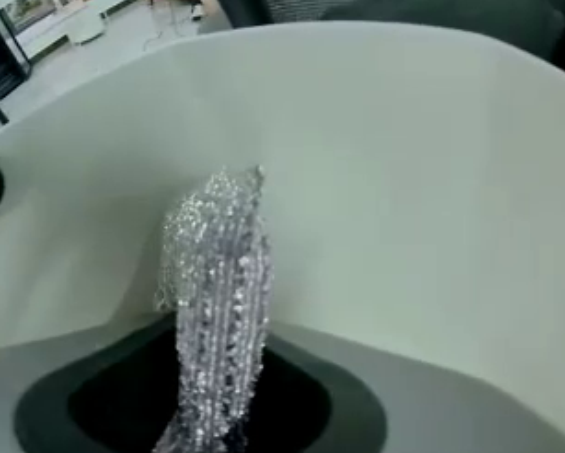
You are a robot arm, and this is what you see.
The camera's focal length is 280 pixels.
Quick one: depth of pixel column 223, row 157? No need to be exact. Reply in plain English.
The depth of pixel column 223, row 157 is 12 cm.
Please tell me the depth of pixel column 100, row 115 as seen from the camera. No need to be exact. Reply in plain English.
The estimated depth of pixel column 100, row 115 from the camera is 8 cm.
What distance is pixel column 264, row 107 from the camera at? No need to be exact. Reply in plain English.
The camera's distance to pixel column 264, row 107 comes out to 10 cm.
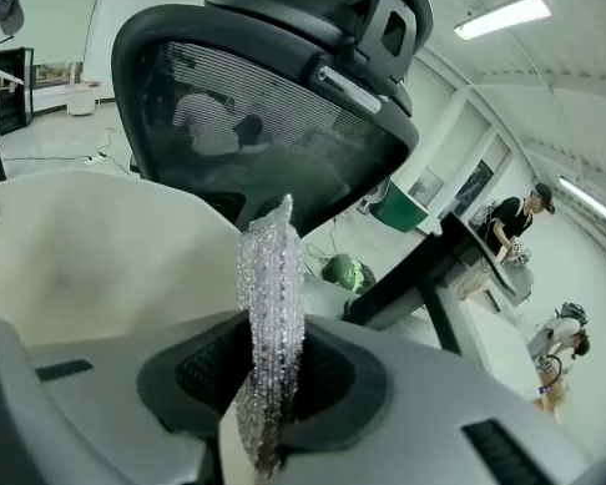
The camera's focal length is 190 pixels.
Quick one: depth of the scrubber at column 271, row 304? No need to be exact. Reply in plain English.
The depth of the scrubber at column 271, row 304 is 8 cm.
Please tell me the depth of pixel column 180, row 311 as seen from the camera. No need to be exact. Reply in plain English.
The estimated depth of pixel column 180, row 311 from the camera is 15 cm.
What distance is pixel column 390, row 69 from the camera at? No need to be exact. Reply in plain English.
The camera's distance to pixel column 390, row 69 comes out to 14 cm.
